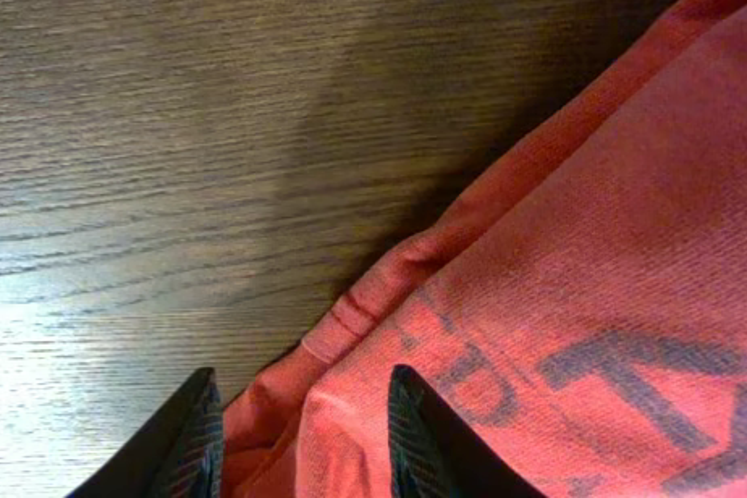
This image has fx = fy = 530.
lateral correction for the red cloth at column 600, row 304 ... Right: 2.5 inches.
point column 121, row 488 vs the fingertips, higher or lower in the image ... Lower.
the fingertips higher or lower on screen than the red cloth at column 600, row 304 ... Lower.
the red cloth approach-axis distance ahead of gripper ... 0.8 inches.
